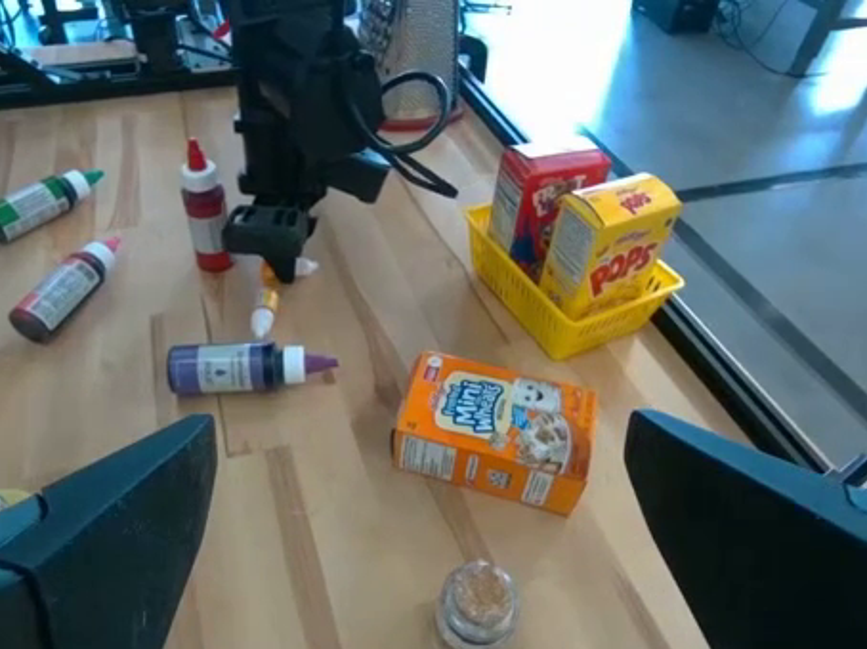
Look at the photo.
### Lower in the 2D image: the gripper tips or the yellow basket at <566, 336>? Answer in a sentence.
In the 2D image, the gripper tips appear lower than the yellow basket at <566, 336>.

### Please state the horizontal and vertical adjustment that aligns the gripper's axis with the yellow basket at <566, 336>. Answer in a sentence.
The sideways and vertical offset from the gripper's axis to the yellow basket at <566, 336> is 12.9 cm to the right and 10.6 cm down.

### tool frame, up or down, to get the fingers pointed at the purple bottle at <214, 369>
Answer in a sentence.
In the tool frame, the vertical direction toward the purple bottle at <214, 369> is down.

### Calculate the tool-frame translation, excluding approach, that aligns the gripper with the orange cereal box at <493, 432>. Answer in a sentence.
In the end effector's frame, pointing the fingers straight at the orange cereal box at <493, 432> calls for a shift of 6.1 cm to the right and 13.7 cm down.

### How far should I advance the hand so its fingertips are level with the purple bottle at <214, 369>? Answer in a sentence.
The remaining forward travel before the fingers are even with the purple bottle at <214, 369> is 30.3 cm.

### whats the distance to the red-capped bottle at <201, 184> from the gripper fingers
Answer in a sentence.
The red-capped bottle at <201, 184> lies roughly 43.2 cm from the fingertips.

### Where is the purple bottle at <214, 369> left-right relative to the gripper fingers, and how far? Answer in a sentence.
Relative to the jaws, the side-to-side position of the purple bottle at <214, 369> is 12.5 cm to the left.

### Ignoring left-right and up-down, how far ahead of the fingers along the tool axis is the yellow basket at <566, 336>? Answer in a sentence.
The gripper's remaining advance to be level with the yellow basket is 33.7 cm.

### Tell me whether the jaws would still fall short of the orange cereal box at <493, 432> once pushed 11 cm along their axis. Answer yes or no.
yes

